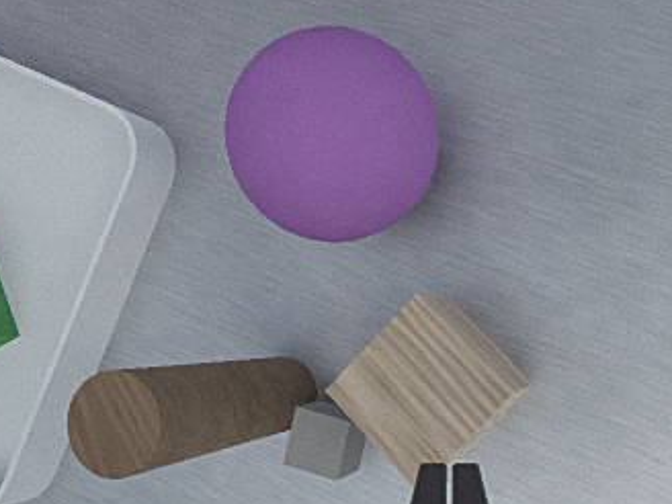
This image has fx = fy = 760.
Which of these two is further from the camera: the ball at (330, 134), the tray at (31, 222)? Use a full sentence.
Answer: Of the ball at (330, 134) and the tray at (31, 222), the one with the larger depth is the tray.
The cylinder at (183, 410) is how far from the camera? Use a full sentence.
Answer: Along the camera's viewing axis, the cylinder at (183, 410) is 195mm out.
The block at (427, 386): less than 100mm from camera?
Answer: no
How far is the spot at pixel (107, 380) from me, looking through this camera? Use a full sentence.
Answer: Along the camera's viewing axis, the spot at pixel (107, 380) is 192mm out.
